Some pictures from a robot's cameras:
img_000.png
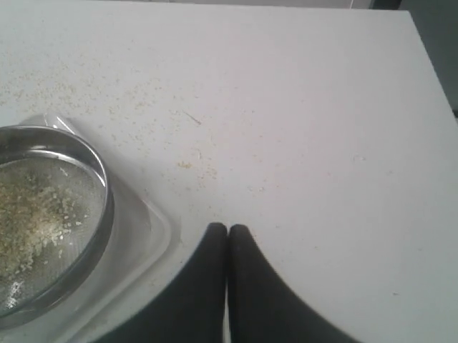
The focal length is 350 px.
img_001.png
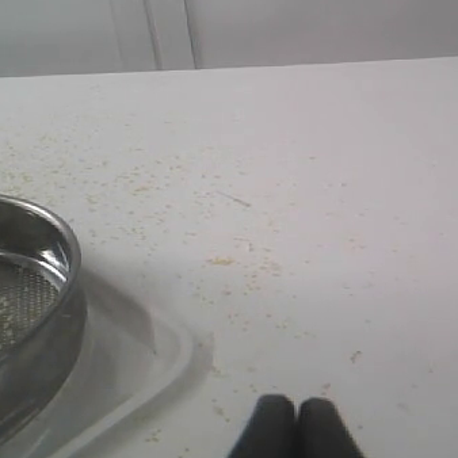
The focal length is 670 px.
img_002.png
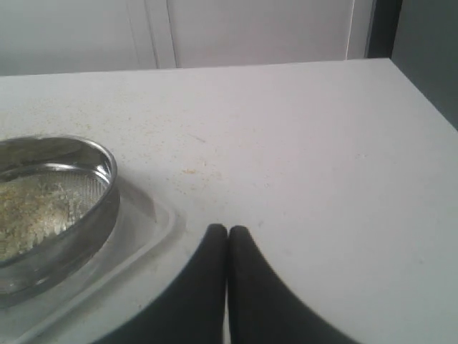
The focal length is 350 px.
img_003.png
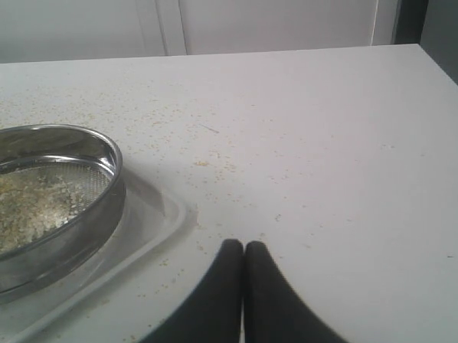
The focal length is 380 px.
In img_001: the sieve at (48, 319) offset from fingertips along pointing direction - 17.4 cm
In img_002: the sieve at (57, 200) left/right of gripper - Left
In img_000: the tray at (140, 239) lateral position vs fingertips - Left 8.5 cm
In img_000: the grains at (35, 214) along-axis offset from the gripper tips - 20.6 cm
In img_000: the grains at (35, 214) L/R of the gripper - Left
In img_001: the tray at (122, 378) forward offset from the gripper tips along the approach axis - 19.5 cm
